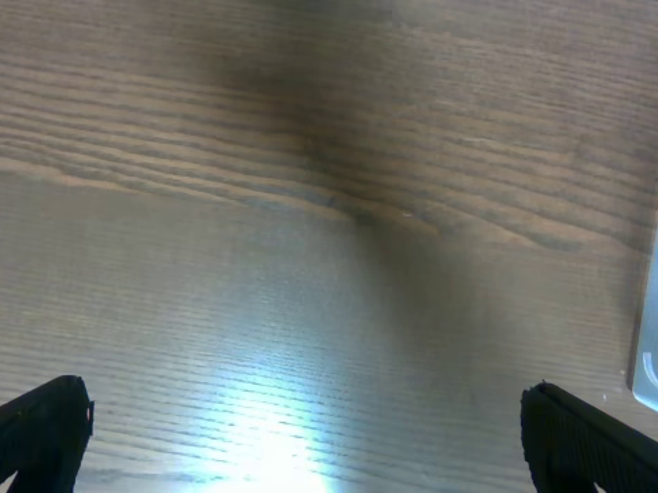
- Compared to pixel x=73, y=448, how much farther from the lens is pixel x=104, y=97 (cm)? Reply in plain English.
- Pixel x=104, y=97 sits deeper in the scene than pixel x=73, y=448, by 21.3 cm.
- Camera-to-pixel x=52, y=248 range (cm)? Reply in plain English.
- Along the camera's viewing axis, pixel x=52, y=248 is 29.4 cm out.
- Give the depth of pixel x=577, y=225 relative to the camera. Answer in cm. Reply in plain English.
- From where the picture was taken, pixel x=577, y=225 is about 33.0 cm away.
